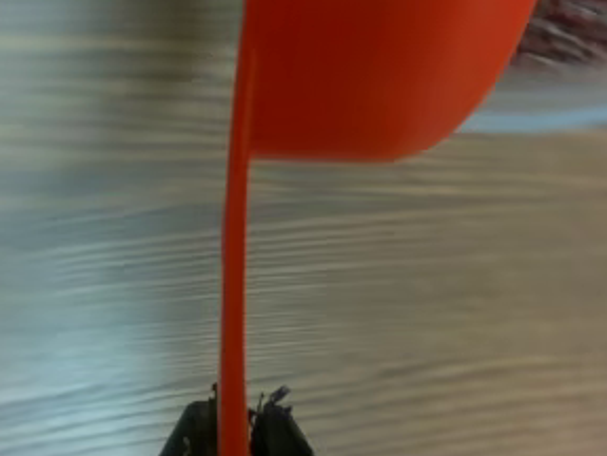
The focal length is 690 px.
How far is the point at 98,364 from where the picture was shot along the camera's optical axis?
318mm

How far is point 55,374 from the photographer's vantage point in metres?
0.315

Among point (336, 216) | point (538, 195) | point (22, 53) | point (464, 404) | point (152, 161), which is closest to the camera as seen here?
point (22, 53)

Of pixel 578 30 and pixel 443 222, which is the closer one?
pixel 578 30

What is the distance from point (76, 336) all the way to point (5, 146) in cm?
9.4

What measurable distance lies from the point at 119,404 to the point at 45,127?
14.0cm

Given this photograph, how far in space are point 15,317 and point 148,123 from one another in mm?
107

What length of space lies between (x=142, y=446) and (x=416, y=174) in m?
0.190

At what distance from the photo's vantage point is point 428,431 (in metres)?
0.383

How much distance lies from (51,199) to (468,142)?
18.9 centimetres

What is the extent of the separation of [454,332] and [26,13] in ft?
0.830

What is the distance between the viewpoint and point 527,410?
1.293ft

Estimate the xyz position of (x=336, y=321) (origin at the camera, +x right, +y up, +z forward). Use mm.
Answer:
(15, -46, 342)

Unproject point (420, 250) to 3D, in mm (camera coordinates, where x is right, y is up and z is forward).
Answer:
(56, -10, 337)

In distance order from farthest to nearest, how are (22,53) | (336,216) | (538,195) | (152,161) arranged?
(538,195) > (336,216) > (152,161) > (22,53)

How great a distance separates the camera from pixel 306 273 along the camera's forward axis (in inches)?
12.87

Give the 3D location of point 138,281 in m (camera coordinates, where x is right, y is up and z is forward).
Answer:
(-0.075, -0.024, 0.307)

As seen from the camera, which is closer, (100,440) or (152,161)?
(152,161)

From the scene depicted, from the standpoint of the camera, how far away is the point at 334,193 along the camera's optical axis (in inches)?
12.37

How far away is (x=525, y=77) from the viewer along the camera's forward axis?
31.5 cm

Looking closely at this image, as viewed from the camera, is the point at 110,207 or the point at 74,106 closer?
the point at 74,106

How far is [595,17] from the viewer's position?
28.8 centimetres

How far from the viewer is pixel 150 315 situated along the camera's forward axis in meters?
0.315
